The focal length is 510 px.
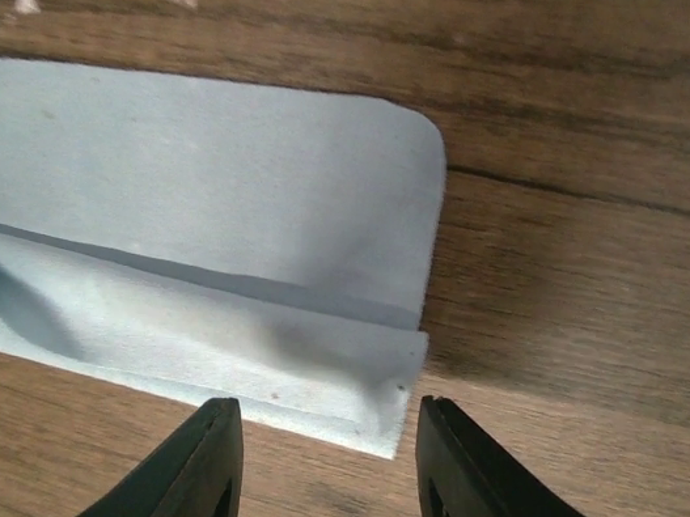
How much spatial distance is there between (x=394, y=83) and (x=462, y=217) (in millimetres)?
27

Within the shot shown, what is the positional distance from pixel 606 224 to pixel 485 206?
2.1cm

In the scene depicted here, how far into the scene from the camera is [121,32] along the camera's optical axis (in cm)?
9.3

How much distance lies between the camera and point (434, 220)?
0.097 metres

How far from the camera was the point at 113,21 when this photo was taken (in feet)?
0.303

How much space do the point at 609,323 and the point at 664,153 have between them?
0.033 metres

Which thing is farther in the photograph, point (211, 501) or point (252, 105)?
point (252, 105)

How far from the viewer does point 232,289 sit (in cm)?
11.0

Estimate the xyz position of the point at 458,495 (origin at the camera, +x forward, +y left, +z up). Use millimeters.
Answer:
(67, -15, -31)

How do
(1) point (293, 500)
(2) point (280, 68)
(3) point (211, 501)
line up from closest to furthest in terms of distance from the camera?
(3) point (211, 501) → (2) point (280, 68) → (1) point (293, 500)

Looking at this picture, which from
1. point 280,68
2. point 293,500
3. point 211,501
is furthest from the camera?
point 293,500

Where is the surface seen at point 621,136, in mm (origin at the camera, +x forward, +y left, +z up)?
(85, -45, 20)

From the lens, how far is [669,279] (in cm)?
9.3

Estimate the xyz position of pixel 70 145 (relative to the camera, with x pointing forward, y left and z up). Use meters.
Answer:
(0.104, 0.058, 0.024)

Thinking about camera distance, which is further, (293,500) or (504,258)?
(293,500)

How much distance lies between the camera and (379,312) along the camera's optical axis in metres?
0.106

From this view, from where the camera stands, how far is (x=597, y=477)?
0.113 m

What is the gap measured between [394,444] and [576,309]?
1.90 inches

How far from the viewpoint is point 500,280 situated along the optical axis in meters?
0.099

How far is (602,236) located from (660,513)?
0.066 meters

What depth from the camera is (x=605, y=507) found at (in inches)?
4.56

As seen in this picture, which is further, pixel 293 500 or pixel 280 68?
pixel 293 500

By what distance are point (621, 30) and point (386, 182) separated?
44 millimetres
